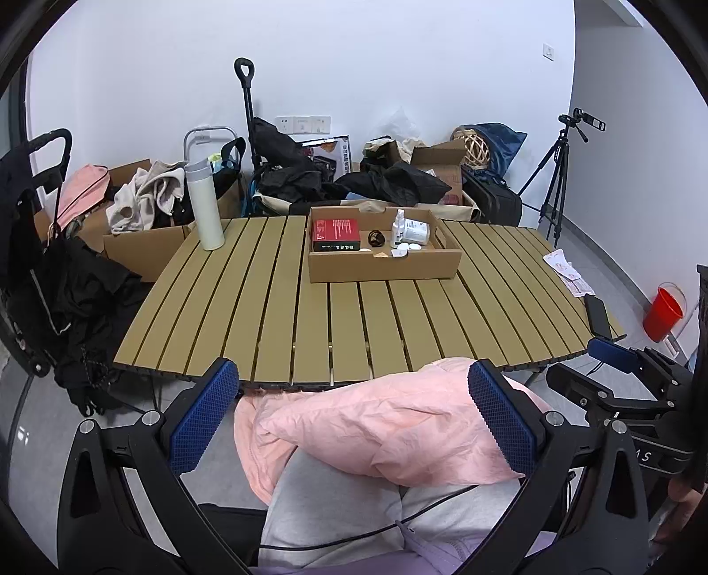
Q1. Q: distance between the red box at [334, 232] and the slatted wooden table at [275, 310] in metres?
A1. It's about 0.237 m.

Q2. Work out how far the point at [299, 62] is from the point at [436, 288]. Give it in metres.
A2. That's roughly 1.094 m.

Q3. How far is the white spray bottle at [398, 229] from me, looking through this camera in metres?
A3. Depth: 0.607 m.

Q4. Is the red box at [334, 232] farther from the camera than the cardboard tray at [381, 270]? Write 1 for yes and 0 for no.
A4. 1

Q5. Please tell me the depth of the white thermos at [205, 206] as seen from the camera. Give it in metres.
A5. Roughly 0.543 m.

Q6. How long would a straight line from the point at [309, 189] to the white spray bottle at [398, 229] be in metres?
A6. Roughly 0.368 m.

